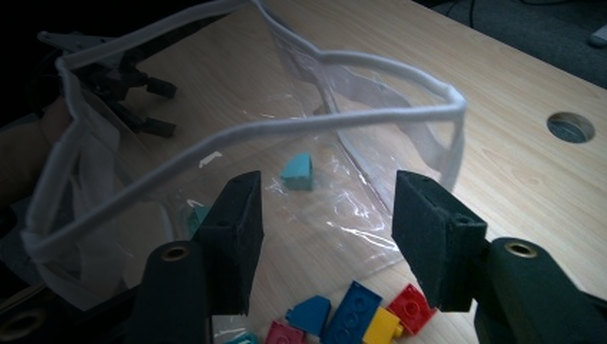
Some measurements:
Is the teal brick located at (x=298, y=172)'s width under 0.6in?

No

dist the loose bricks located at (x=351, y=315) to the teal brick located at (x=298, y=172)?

6.1in

